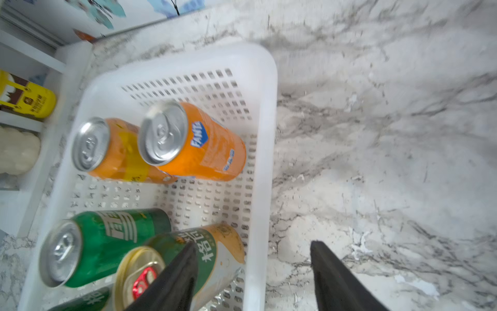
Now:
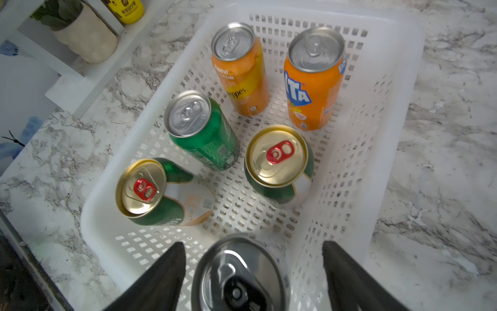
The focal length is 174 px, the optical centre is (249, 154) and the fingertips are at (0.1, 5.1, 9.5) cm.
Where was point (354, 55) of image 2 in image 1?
[235, 91]
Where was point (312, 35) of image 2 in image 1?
[157, 115]
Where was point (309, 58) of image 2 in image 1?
[160, 147]
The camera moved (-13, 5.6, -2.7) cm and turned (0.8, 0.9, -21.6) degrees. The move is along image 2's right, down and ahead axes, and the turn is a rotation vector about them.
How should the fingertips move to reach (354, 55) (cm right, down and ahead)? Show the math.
In image 1: (235, 91)
Lens distortion: small
Without the rotation = (235, 91) rotated by (-0.8, -0.9, 21.6) degrees = (256, 92)
Disparity in x = 256 - 354 = -98 px
Pixels from centre = 256 - 249 = 7 px
Depth = (focal length * move right - pixels from centre * move ahead) / disparity = (174 * (-13) - 7 * (-2.7)) / (-98) = (-2262 - (-18.9)) / (-98) = -2243.1 / (-98) = 22.9 cm
Right of the camera ≈ 13.8 cm
Down from the camera ≈ -12.2 cm
From the fingertips = (right, down, depth) - fingertips = (13.8, -12.2, 22.9) - (0.1, 5.1, 9.5) = (13.7, -17.3, 13.4) cm
Between the fingers? no
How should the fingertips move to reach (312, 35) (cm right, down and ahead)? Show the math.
In image 1: (157, 115)
Lens distortion: small
Without the rotation = (157, 115) rotated by (-0.8, -0.9, 21.6) degrees = (174, 86)
Disparity in x = 174 - 312 = -138 px
Pixels from centre = 174 - 249 = -75 px
Depth = (focal length * move right - pixels from centre * move ahead) / disparity = (174 * (-13) - (-75) * (-2.7)) / (-138) = (-2262 - 202.5) / (-138) = -2464.5 / (-138) = 17.9 cm
Right of the camera ≈ 6.5 cm
Down from the camera ≈ -11.4 cm
From the fingertips = (right, down, depth) - fingertips = (6.5, -11.4, 17.9) - (0.1, 5.1, 9.5) = (6.4, -16.5, 8.4) cm
Between the fingers? no
